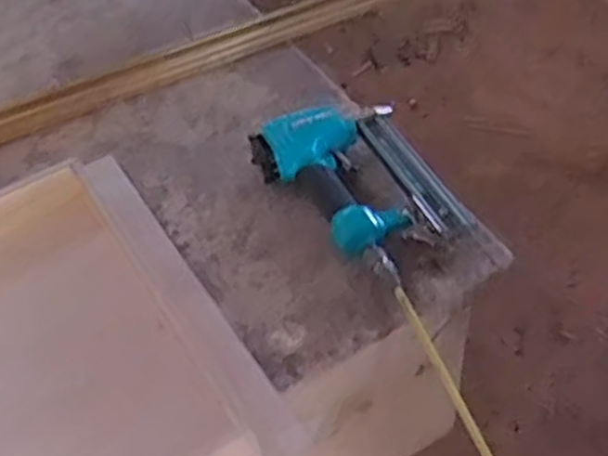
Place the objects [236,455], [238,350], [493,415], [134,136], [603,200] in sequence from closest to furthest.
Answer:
[236,455]
[238,350]
[134,136]
[493,415]
[603,200]

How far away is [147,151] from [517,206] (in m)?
1.168

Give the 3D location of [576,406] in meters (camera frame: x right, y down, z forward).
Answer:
(0.567, 0.370, 1.501)

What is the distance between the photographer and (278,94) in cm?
96.2

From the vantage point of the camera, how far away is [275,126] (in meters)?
0.820

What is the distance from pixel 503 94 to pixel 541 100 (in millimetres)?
113

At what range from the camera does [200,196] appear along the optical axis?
0.850m

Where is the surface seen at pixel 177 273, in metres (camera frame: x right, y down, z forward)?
(-0.128, 0.047, 0.765)

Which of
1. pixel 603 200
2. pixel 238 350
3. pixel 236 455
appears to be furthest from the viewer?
pixel 603 200

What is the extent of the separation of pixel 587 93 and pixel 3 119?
5.190 feet

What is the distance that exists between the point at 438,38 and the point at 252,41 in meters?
1.245

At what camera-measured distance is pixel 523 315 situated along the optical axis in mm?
1632

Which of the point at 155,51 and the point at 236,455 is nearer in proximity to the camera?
the point at 236,455

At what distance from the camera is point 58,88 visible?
100.7 centimetres

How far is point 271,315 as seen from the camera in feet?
2.404

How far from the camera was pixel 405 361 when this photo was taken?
0.852 metres

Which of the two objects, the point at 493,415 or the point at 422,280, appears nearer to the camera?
the point at 422,280

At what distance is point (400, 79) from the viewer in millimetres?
2158

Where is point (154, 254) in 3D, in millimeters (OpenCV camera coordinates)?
(-155, 27, 784)

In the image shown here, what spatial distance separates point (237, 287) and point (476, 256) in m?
0.250

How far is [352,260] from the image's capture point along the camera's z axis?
0.751 meters

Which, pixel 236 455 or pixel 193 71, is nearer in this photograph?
pixel 236 455

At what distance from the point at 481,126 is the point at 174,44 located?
3.855 feet
